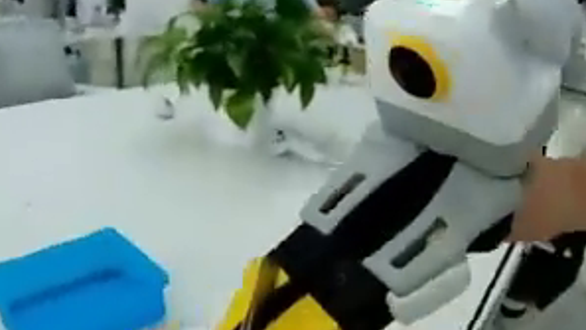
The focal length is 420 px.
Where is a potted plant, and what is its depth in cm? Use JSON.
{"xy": [239, 50], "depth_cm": 74.0}
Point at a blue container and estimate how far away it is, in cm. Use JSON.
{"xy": [81, 295], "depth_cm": 40.0}
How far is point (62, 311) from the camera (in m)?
0.372
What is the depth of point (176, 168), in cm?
75.0
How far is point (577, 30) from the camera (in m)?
0.110
